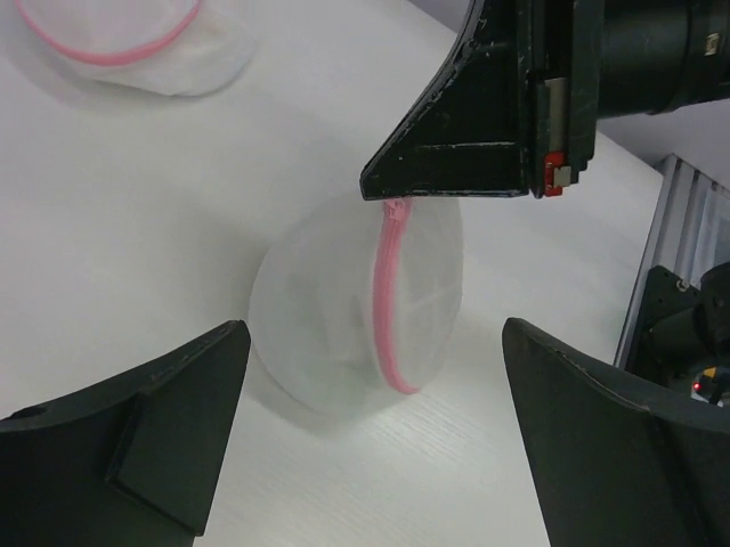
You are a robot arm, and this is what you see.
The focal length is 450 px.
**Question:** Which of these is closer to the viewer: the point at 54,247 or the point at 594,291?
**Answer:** point at 54,247

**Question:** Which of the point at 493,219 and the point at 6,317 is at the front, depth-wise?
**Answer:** point at 6,317

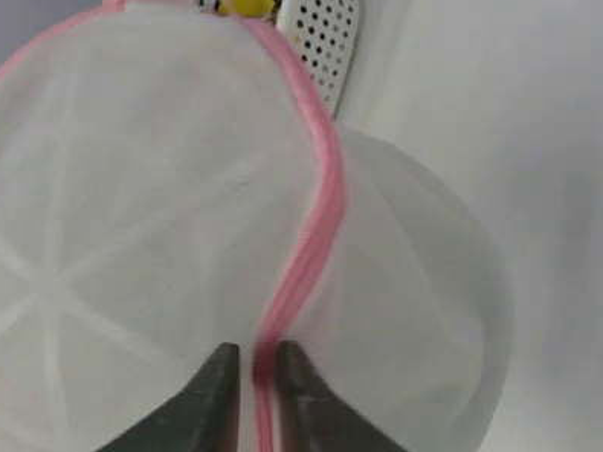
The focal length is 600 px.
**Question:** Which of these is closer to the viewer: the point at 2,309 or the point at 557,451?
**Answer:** point at 2,309

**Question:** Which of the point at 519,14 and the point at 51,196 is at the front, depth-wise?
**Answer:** point at 51,196

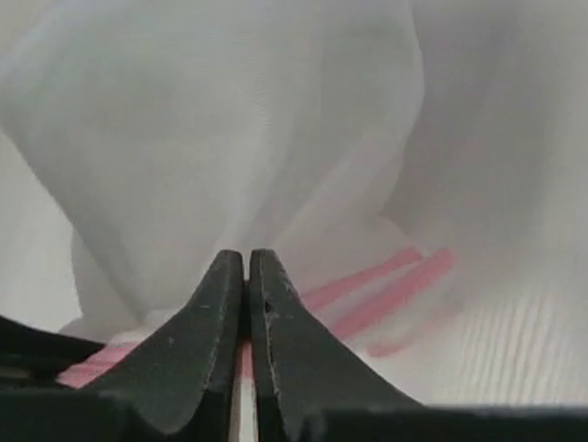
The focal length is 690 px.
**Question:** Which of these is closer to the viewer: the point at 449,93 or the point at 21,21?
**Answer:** point at 449,93

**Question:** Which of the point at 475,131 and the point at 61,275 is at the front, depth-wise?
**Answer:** point at 475,131

